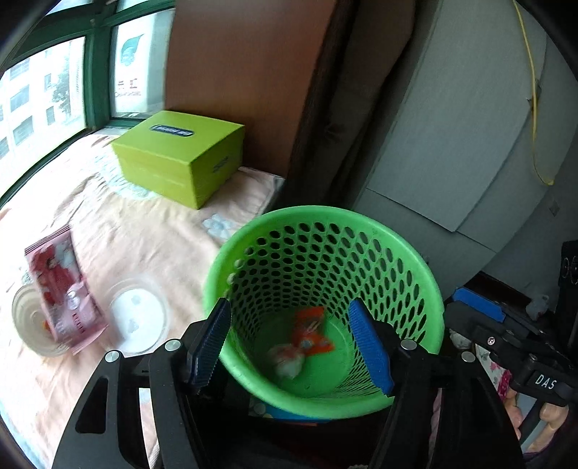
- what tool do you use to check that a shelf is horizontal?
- a spirit level
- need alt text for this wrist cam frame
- A black gripper reaches toward a green perforated basket beside a cloth-covered table.
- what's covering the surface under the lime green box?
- a pale patterned cloth
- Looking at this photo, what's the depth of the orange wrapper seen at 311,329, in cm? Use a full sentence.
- From where the picture was taken, the orange wrapper seen at 311,329 is about 40.5 centimetres away.
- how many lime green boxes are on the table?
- There is one lime green box.
